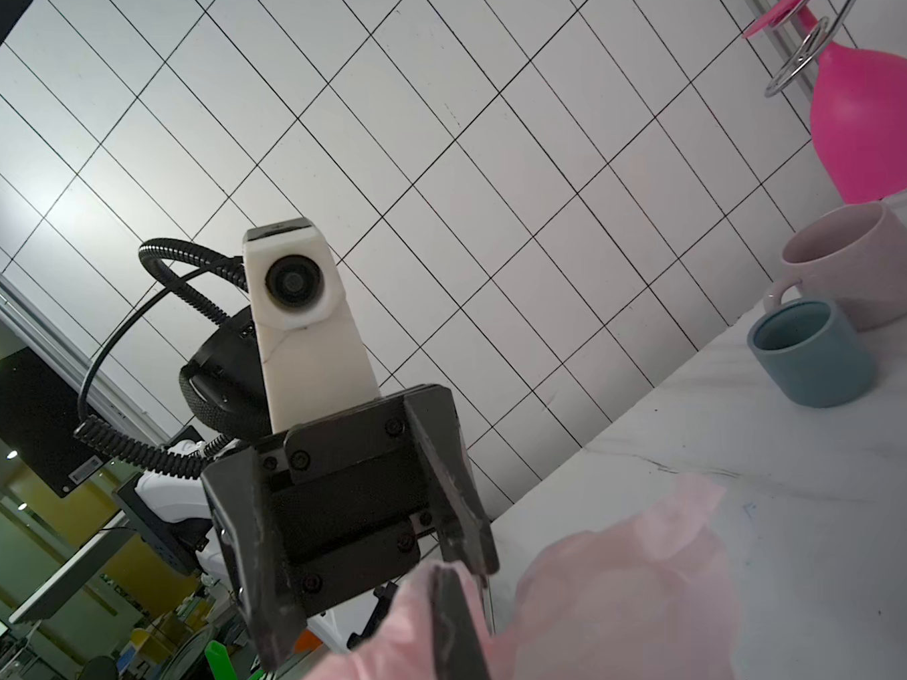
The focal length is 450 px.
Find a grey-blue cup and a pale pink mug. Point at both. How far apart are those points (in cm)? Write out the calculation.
Grey-blue cup: pixel (804, 342), depth ≈ 39.7 cm
Pale pink mug: pixel (858, 261), depth ≈ 42.4 cm
Offset across the image ≈ 10.2 cm
Depth offset = 42.4 - 39.7 = 2.7 cm
Straight-line distance = √(offset across the image² + depth offset²) = √(10.2² + 2.7²) = 10.6 cm
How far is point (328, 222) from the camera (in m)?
0.63
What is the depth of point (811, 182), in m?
0.63
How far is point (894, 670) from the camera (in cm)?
26.5
